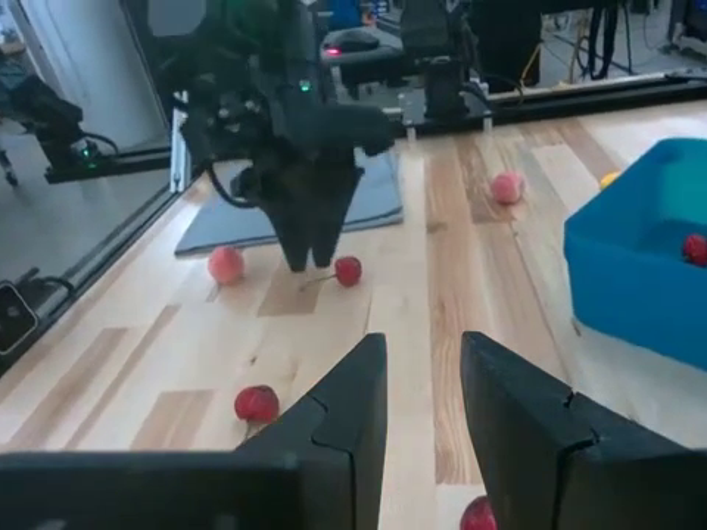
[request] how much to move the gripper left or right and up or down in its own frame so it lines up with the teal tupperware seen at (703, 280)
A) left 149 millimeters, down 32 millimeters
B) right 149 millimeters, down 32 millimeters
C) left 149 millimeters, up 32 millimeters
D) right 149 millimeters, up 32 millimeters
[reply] B) right 149 millimeters, down 32 millimeters
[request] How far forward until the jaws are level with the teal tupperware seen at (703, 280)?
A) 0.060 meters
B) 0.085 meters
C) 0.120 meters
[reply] C) 0.120 meters
